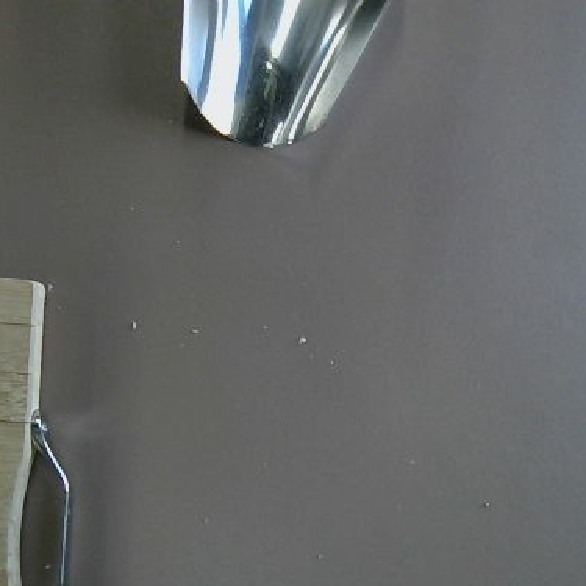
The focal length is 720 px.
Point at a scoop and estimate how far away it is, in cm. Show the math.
Pixel: (272, 58)
Opposite edges: (180, 74), (350, 74)
Span in the image = 350 − 180 = 170 px
Actual span ≈ 7.6 cm
Depth = focal length × actual span / span in the image = 720 × 7.6 / 170 = 32.2 cm
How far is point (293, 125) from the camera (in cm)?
33.1
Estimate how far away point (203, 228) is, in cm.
34.1
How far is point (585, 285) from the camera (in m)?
0.349
